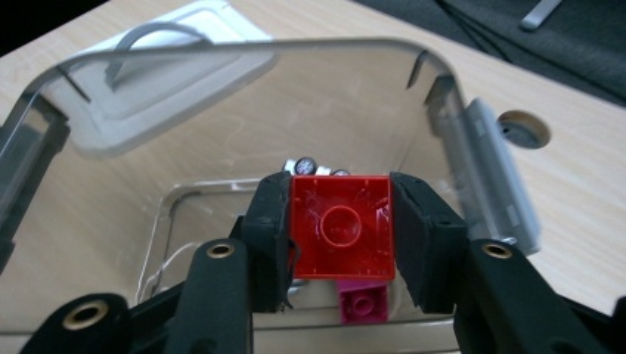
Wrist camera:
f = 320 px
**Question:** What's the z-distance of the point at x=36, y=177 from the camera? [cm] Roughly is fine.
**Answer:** Maybe 17 centimeters.

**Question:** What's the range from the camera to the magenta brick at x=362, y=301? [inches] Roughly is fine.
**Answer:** Its depth is about 8 inches.

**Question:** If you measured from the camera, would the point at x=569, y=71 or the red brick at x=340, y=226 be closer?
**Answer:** The red brick at x=340, y=226 is nearer the lens.

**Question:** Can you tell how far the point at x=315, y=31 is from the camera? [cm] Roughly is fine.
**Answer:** 40 centimeters, roughly.

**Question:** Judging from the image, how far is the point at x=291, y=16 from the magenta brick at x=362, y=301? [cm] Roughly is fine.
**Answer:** Just about 37 centimeters.

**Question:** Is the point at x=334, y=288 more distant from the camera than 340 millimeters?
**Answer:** No

